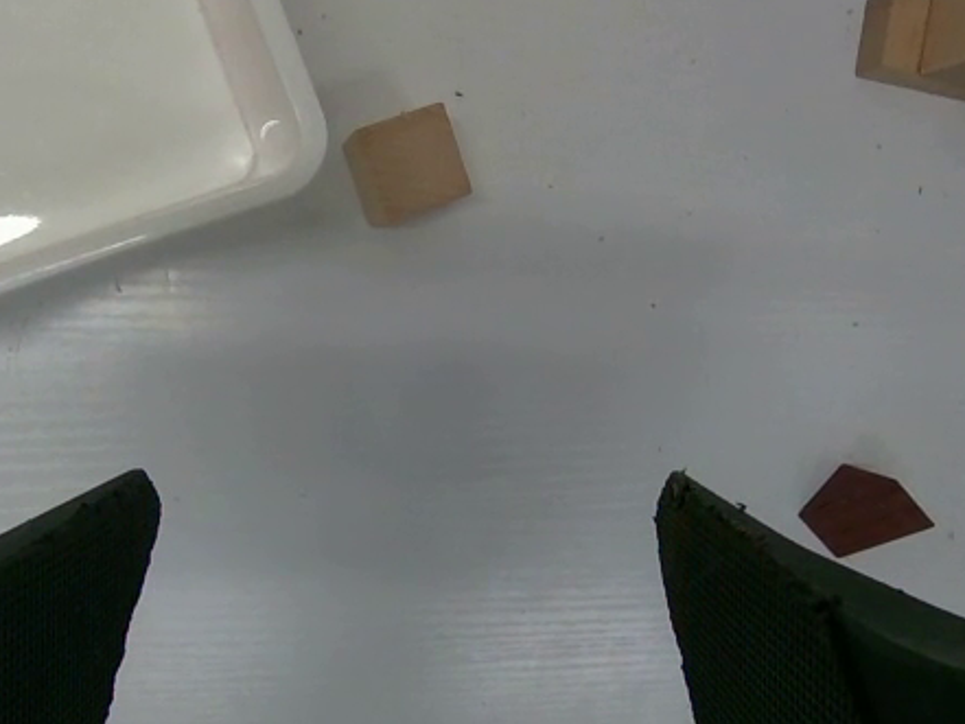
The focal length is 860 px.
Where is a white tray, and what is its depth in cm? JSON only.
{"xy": [20, 66], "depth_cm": 26.1}
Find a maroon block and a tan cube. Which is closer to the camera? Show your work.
Maroon block: at (861, 512), depth ≈ 33.9 cm
Tan cube: at (403, 158), depth ≈ 26.7 cm
Comparison: 26.7 < 33.9
Closer: tan cube
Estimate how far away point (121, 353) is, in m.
0.280
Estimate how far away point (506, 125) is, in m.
0.302
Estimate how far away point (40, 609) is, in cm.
10.8
